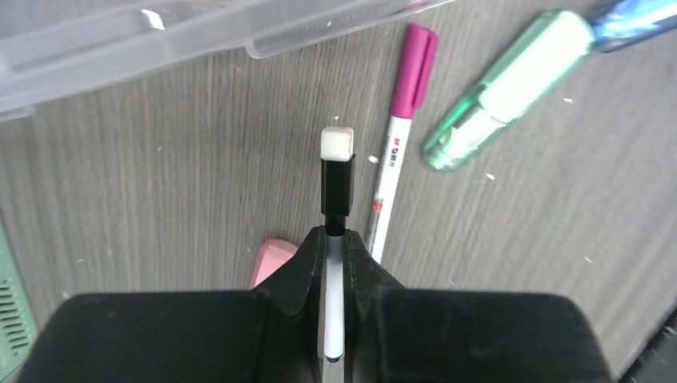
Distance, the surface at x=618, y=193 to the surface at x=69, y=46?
11.6 inches
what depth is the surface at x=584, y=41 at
5.6 inches
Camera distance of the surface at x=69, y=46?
7.0 inches
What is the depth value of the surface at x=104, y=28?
6.8 inches
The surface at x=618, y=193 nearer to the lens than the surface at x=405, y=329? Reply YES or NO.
NO
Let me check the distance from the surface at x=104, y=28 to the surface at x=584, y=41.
8.8 inches
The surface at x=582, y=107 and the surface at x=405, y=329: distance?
7.1 inches
